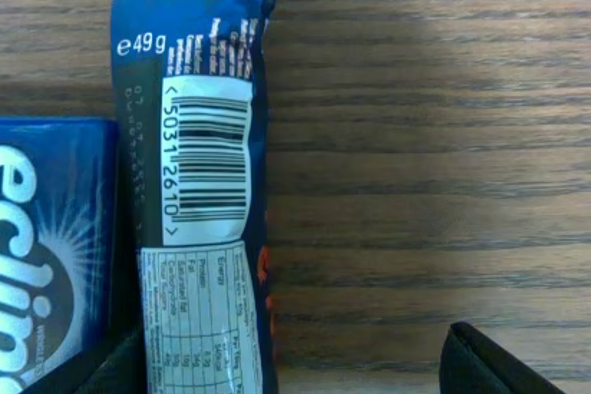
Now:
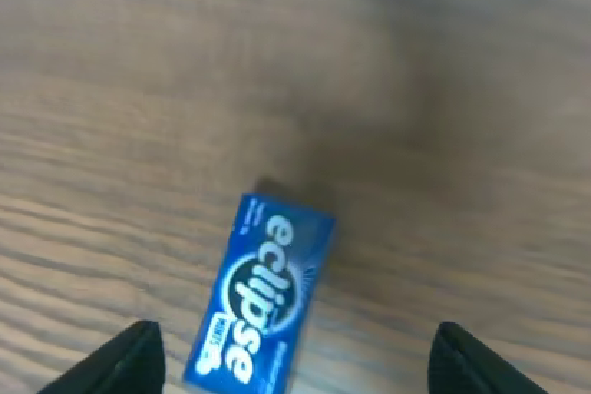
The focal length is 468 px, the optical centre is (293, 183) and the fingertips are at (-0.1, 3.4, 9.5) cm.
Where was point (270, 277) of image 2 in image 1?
[12, 269]
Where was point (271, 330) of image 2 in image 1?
[41, 367]
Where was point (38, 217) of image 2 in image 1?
out of view
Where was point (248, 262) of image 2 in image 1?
out of view
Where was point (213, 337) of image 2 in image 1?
out of view
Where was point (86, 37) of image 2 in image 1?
out of view
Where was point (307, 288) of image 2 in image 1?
[89, 270]
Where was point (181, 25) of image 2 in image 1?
out of view
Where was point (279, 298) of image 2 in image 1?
[39, 305]
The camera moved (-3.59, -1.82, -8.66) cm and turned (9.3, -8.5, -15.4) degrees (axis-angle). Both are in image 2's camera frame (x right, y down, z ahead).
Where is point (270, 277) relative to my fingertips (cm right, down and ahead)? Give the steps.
In image 1: (12, 269)
Lens distortion: small
With the camera's turn undone = (12, 269) rotated by (-9.3, 8.5, 15.4) degrees = (71, 273)
Parallax in x = 71 - 270 = -199 px
Pixels from centre = 71 - 293 = -222 px
Depth = (focal length * move right - pixels from centre * move ahead) / parallax = (468 * (-3.59) - (-222) * (-8.66)) / (-199) = (-1680.12 - 1922.52) / (-199) = -3602.64 / (-199) = 18.1 cm
Right of the camera = (x - centre x) * depth / focal length = (270 - 293) * 18.1 / 468 = -0.9 cm
Down from the camera = (y - centre y) * depth / focal length = (277 - 183) * 18.1 / 468 = 3.6 cm
Offset = (right, down, depth) - fingertips = (-0.9, 3.6, 18.1) - (-0.1, 3.4, 9.5) = (-0.8, 0.2, 8.6) cm
Between the fingers? no
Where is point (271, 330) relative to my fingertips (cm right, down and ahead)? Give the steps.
In image 1: (41, 367)
Lens distortion: small
With the camera's turn undone = (41, 367) rotated by (-9.3, 8.5, 15.4) degrees = (63, 376)
Parallax in x = 63 - 271 = -208 px
Pixels from centre = 63 - 293 = -230 px
Depth = (focal length * move right - pixels from centre * move ahead) / parallax = (468 * (-3.59) - (-230) * (-8.66)) / (-208) = (-1680.12 - 1991.8) / (-208) = -3671.92 / (-208) = 17.7 cm
Right of the camera = (x - centre x) * depth / focal length = (271 - 293) * 17.7 / 468 = -0.8 cm
Down from the camera = (y - centre y) * depth / focal length = (330 - 183) * 17.7 / 468 = 5.6 cm
Offset = (right, down, depth) - fingertips = (-0.8, 5.6, 17.7) - (-0.1, 3.4, 9.5) = (-0.7, 2.2, 8.2) cm
Between the fingers? no
